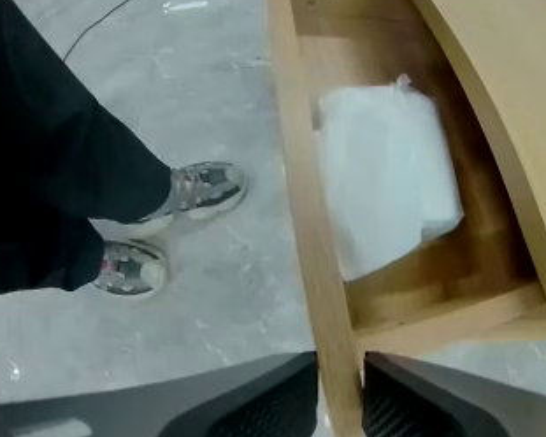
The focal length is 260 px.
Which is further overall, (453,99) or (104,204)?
(104,204)

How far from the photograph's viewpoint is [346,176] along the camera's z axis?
0.460 ft

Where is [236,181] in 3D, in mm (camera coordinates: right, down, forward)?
(-77, -75, 554)

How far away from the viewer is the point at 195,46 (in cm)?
73.8

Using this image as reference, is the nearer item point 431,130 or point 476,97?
point 476,97

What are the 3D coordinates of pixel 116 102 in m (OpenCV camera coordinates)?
(-0.456, -0.322, 0.708)

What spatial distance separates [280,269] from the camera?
52.7 cm

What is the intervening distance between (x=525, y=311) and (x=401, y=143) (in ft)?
0.41

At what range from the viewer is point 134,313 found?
1.761ft

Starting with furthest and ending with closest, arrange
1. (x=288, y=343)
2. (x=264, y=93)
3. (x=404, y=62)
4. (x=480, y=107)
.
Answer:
(x=264, y=93) → (x=288, y=343) → (x=404, y=62) → (x=480, y=107)

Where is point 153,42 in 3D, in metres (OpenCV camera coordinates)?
(-0.408, -0.553, 0.770)

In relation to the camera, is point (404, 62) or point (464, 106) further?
point (404, 62)

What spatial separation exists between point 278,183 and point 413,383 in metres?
0.53

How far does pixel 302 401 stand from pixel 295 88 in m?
0.15

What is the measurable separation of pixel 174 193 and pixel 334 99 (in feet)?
1.38

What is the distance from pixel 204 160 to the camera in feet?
2.02

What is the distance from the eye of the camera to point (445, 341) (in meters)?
0.11

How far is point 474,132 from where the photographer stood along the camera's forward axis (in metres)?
0.18

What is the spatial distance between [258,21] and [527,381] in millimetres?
1259

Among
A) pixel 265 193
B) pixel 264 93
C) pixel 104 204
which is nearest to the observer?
pixel 104 204

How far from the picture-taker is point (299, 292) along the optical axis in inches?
20.04

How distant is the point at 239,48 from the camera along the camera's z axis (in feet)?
2.35

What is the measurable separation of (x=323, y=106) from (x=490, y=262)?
0.16m
